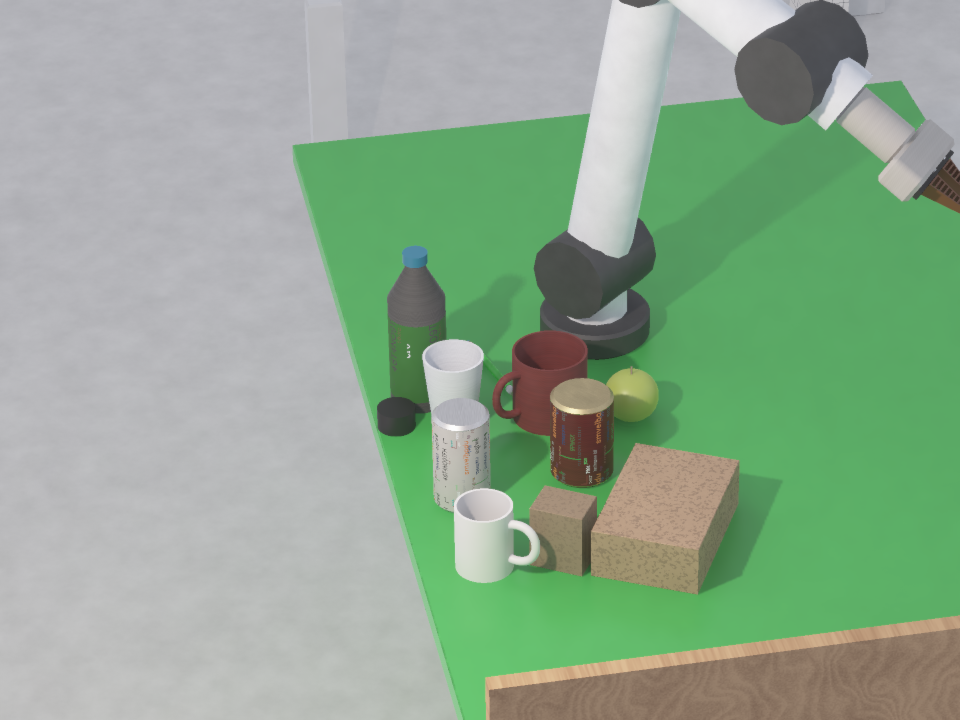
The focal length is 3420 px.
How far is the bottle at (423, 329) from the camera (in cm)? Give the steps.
Physical size: about 6.8 cm
Opposite edges: (388, 330), (445, 329)
Apparent size = sqrt((445 - 388)^2 + (330 - 329)^2) = 57 px
Distance = focal length * physical size / apparent size = 3420 * 6.8 / 57 = 408.0 cm
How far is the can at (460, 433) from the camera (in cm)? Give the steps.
Physical size: about 10.9 cm
Opposite edges: (460, 398), (461, 493)
Apparent size = sqrt((461 - 460)^2 + (493 - 398)^2) = 95 px
Distance = focal length * physical size / apparent size = 3420 * 10.9 / 95 = 392.4 cm
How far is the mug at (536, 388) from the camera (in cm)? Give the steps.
Physical size: about 12.6 cm
Opposite edges: (518, 425), (564, 332)
Apparent size = sqrt((564 - 518)^2 + (425 - 332)^2) = 104 px
Distance = focal length * physical size / apparent size = 3420 * 12.6 / 104 = 414.3 cm
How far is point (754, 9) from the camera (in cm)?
382.0
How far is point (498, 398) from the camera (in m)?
4.053
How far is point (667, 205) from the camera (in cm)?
453.8
